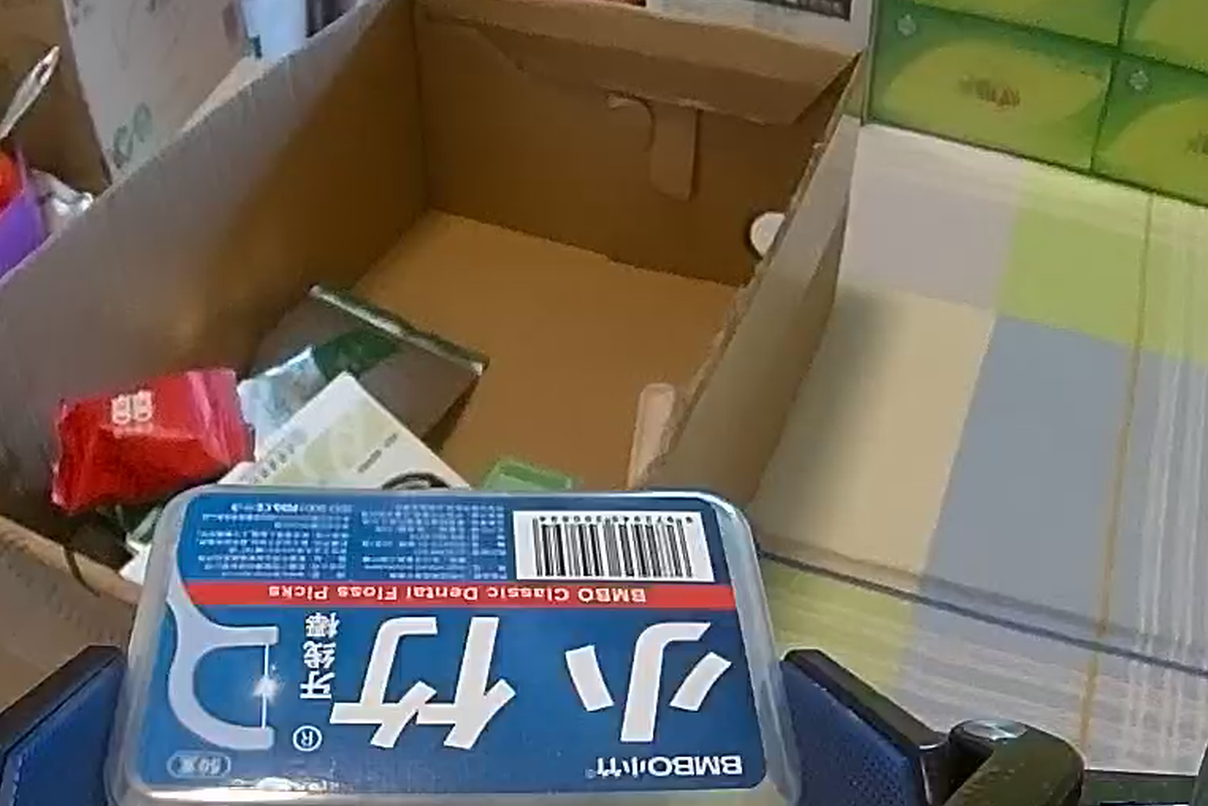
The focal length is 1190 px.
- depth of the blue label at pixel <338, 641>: 130mm
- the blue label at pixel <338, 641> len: 67mm
